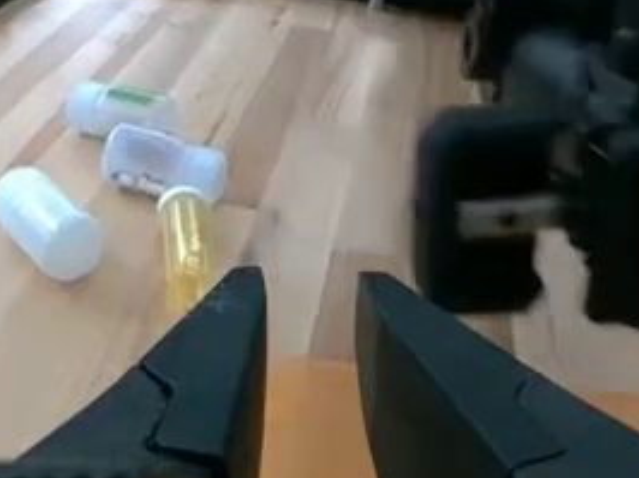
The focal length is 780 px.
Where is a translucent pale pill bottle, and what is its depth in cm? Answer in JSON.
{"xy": [154, 162], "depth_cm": 44.6}
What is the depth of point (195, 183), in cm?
44.1
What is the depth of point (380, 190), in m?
0.466
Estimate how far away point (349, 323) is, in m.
0.363
